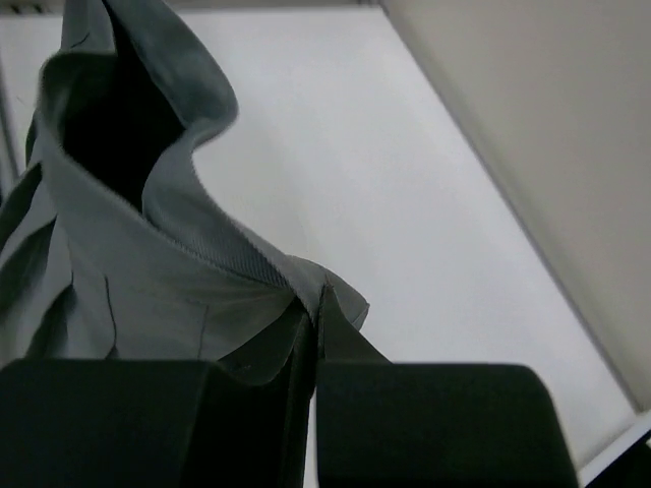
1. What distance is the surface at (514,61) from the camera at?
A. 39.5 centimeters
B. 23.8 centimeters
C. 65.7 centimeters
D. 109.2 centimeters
C
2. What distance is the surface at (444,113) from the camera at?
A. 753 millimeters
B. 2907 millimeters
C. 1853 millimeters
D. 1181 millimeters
A
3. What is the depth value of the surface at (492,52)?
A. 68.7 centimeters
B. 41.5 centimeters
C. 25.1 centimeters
A
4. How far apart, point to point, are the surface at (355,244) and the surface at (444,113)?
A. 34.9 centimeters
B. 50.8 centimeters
A
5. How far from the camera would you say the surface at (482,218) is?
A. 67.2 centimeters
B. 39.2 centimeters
A
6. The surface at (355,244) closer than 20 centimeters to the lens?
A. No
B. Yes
A
